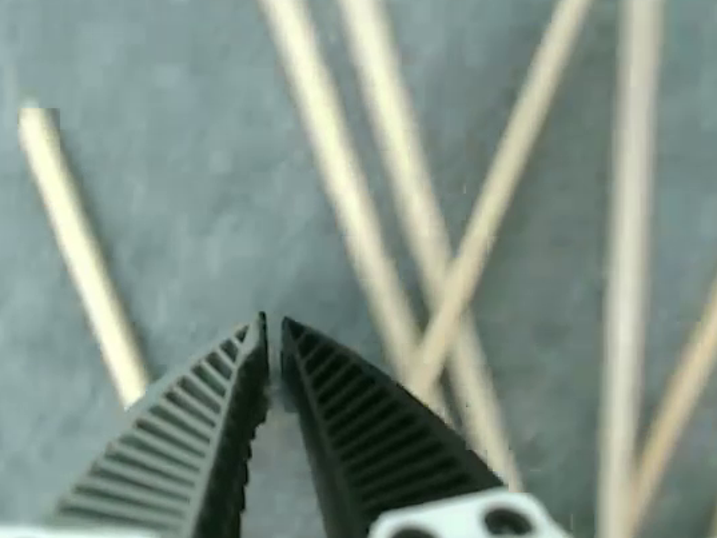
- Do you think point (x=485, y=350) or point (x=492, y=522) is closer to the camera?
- Point (x=492, y=522) sits closer.
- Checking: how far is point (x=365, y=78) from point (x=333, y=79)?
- 0.3 inches
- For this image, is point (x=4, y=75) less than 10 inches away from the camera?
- Yes.
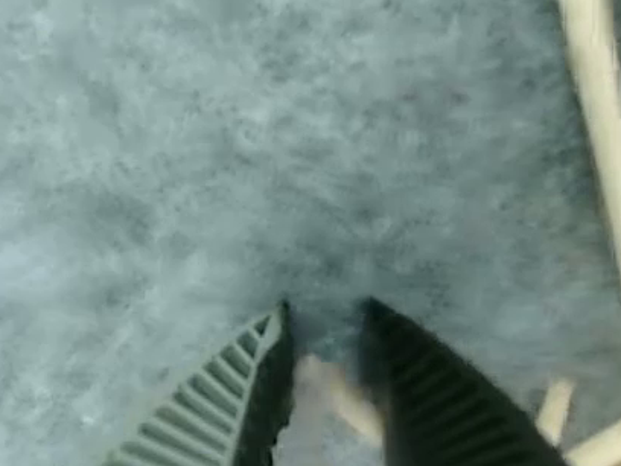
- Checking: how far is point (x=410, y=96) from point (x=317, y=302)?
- 1.5 inches
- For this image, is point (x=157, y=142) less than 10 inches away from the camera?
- Yes.
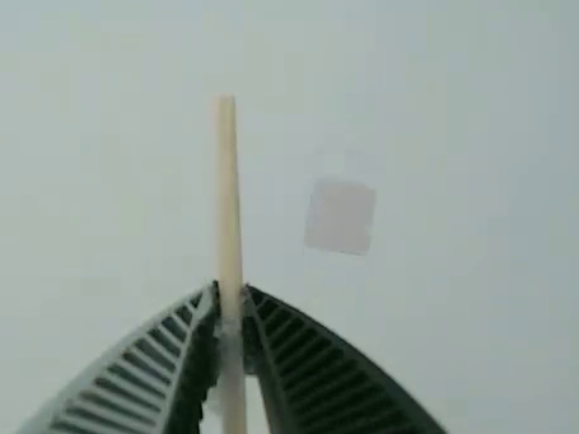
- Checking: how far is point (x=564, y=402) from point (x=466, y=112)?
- 10.1 inches
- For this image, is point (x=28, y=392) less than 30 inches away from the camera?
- Yes.
